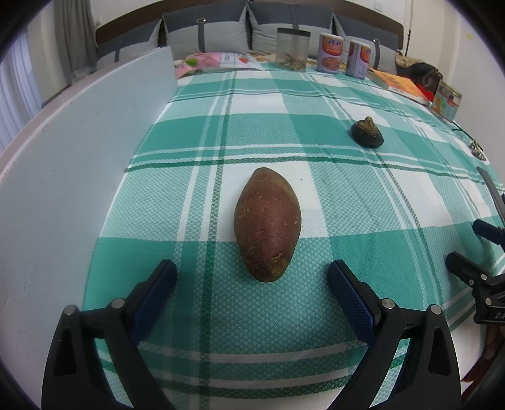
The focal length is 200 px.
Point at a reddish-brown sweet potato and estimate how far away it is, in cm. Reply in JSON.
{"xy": [267, 225], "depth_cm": 9.7}
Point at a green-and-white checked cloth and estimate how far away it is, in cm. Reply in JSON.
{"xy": [331, 101], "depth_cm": 26.6}
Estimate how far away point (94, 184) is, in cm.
12.4
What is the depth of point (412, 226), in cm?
12.4
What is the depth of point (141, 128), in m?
0.202
